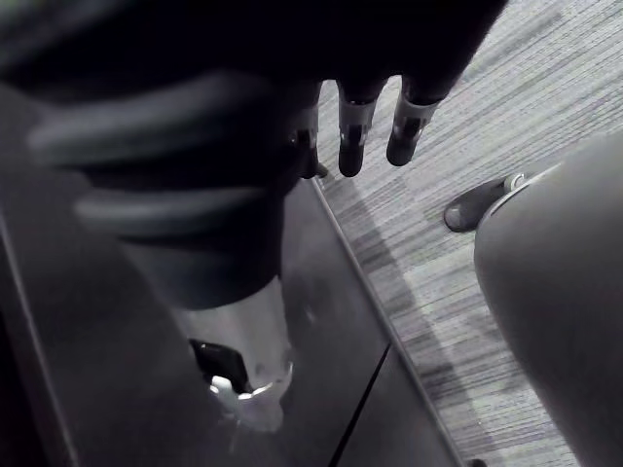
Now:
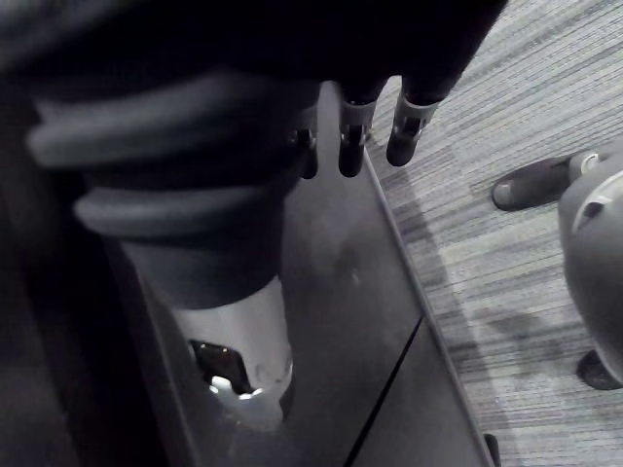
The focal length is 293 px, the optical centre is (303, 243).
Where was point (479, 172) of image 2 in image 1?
[430, 199]
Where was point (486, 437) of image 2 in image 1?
[474, 462]
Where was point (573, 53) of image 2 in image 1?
[498, 88]
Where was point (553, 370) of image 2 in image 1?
[527, 383]
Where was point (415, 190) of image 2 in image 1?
[374, 219]
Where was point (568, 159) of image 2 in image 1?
[504, 180]
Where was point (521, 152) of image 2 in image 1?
[464, 178]
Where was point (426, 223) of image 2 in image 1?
[389, 249]
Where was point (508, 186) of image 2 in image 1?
[457, 210]
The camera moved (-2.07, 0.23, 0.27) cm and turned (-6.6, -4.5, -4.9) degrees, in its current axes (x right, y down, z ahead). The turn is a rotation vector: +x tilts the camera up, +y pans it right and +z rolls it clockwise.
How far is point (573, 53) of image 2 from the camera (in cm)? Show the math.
Same point in image 1: (498, 88)
Lens distortion: too large to triangulate
Depth by eye ≈ 45.0 cm
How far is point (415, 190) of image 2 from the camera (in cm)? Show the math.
Same point in image 1: (374, 219)
Lens distortion: small
With the camera's turn undone = (374, 219) rotated by (6.6, 4.5, 4.9) degrees = (404, 191)
Disparity in x = 404 - 415 = -11 px
Pixels from centre = 404 - 303 = 101 px
Depth = (focal length × move right - pixels from centre × move ahead) / disparity = (293 × (-2.07) - 101 × 0.27) / (-11) = (-606.51 - 27.27) / (-11) = -633.78 / (-11) = 57.6 cm
